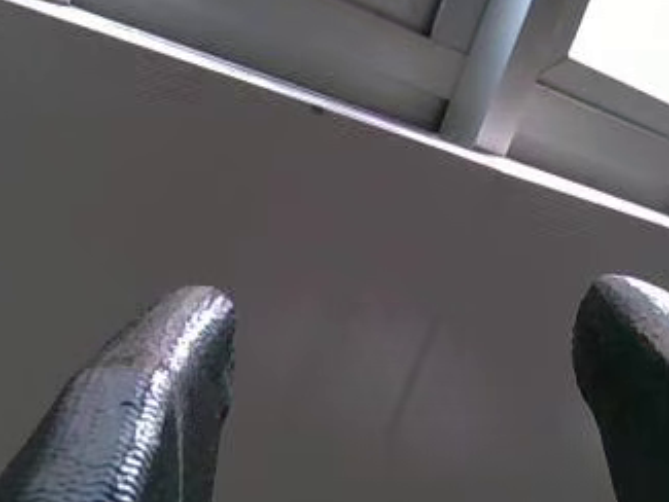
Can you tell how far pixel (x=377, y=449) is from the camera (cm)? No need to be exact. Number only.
33
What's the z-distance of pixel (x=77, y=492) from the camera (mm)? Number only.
62
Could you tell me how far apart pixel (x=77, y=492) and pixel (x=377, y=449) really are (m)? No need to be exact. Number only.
0.27
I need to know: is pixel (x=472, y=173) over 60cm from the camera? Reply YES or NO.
NO
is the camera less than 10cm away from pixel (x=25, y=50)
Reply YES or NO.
NO
